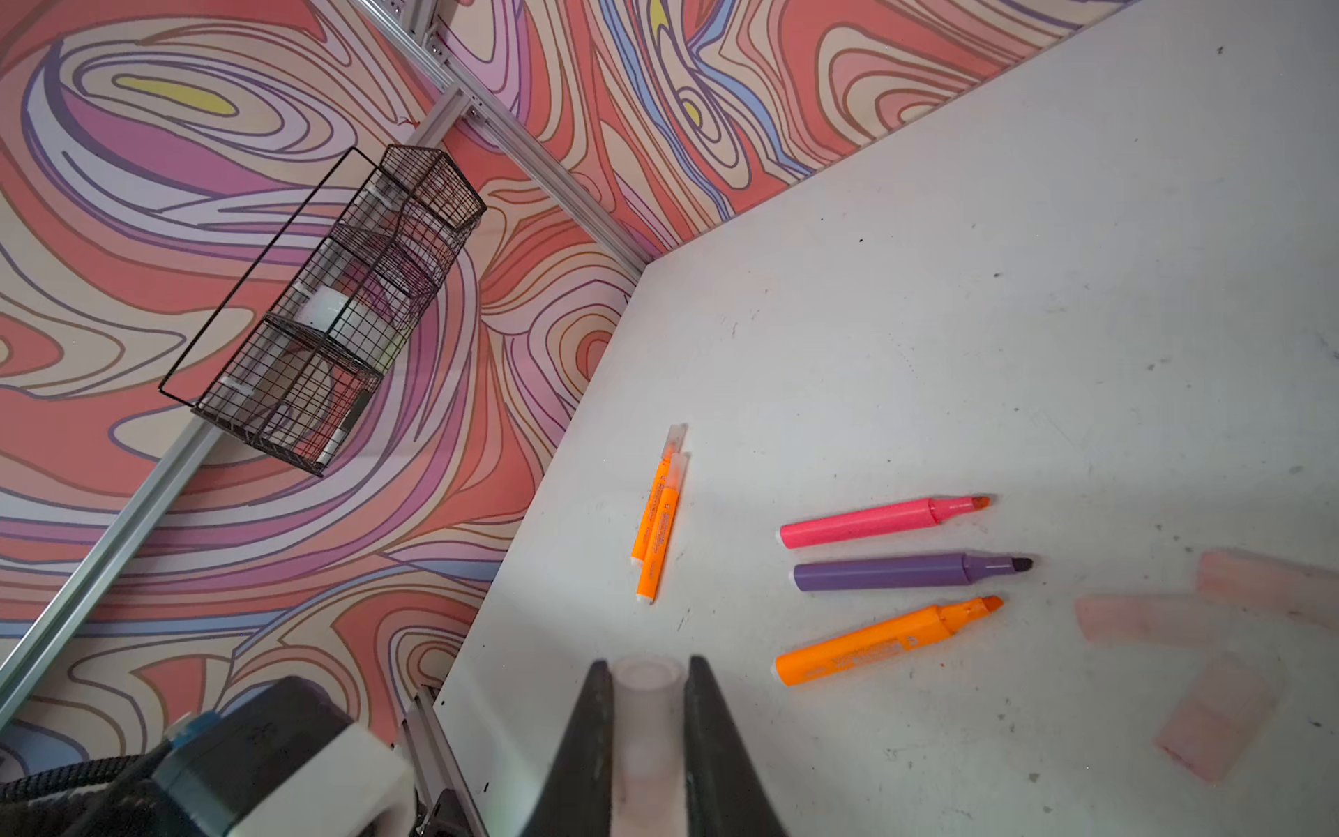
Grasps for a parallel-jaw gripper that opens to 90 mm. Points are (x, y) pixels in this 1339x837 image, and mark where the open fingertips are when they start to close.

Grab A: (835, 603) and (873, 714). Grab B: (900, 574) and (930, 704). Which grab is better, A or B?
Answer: A

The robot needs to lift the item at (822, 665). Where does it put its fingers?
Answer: [[871, 610], [894, 682]]

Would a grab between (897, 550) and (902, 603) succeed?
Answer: Yes

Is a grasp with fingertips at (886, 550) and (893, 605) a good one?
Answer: Yes

